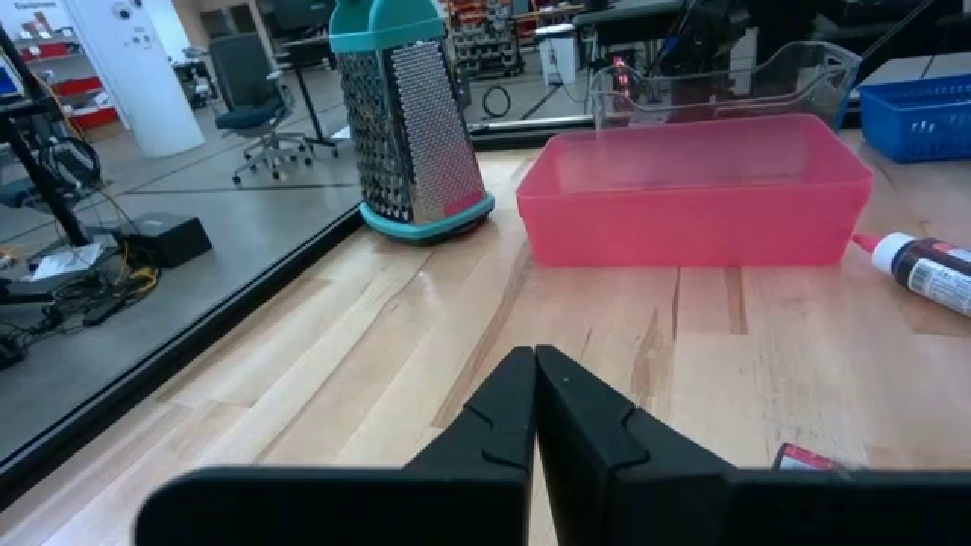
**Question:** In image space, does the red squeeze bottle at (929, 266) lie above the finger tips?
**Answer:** Yes.

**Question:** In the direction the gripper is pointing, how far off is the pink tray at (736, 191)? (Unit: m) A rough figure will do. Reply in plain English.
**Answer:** Measured along the approach axis, the fingertips are short of the pink tray at (736, 191) by 0.25 metres.

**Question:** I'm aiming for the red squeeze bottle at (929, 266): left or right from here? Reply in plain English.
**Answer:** Relative to the end effector, the red squeeze bottle at (929, 266) falls on the right.

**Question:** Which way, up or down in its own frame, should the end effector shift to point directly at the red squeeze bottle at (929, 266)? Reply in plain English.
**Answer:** In the gripper frame, the vertical direction toward the red squeeze bottle at (929, 266) is down.

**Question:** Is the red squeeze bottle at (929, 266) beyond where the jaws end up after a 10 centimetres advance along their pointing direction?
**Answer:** yes

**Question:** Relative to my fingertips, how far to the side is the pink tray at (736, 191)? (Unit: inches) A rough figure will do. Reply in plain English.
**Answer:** The lateral shift required before the jaws line up with the pink tray at (736, 191) is 6 inches right.

